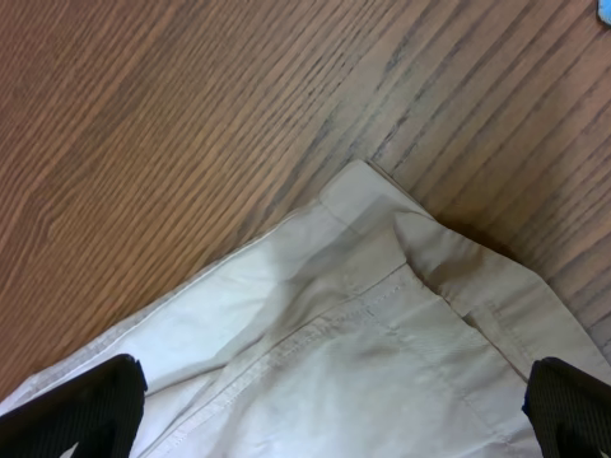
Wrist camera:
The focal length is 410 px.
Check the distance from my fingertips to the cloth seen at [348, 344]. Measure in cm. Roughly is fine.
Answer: 12 centimetres
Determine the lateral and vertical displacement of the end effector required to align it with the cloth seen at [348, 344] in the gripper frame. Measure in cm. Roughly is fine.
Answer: right: 1 centimetre, then down: 7 centimetres
